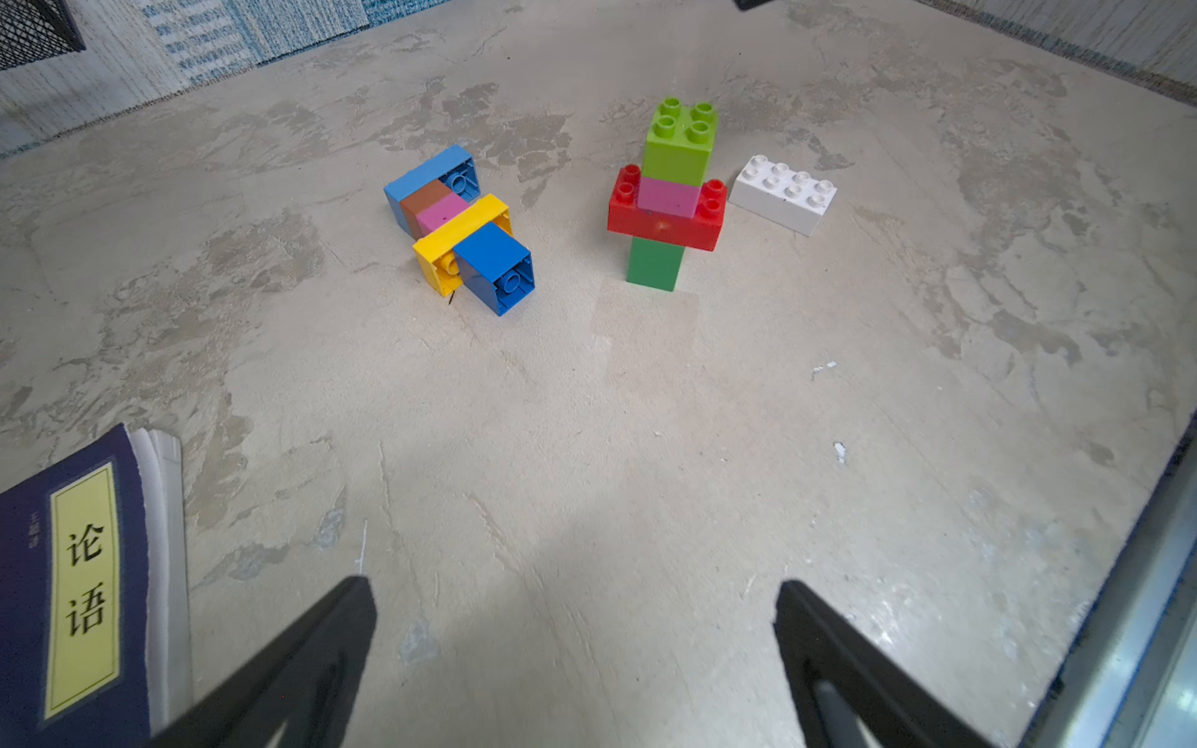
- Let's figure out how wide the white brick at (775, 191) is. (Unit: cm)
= 3.8
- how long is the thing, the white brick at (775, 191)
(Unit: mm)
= 64
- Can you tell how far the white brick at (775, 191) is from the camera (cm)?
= 29.5
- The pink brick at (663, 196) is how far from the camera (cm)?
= 21.3
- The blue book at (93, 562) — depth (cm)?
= 18.4
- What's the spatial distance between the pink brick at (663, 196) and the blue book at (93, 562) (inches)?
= 12.0
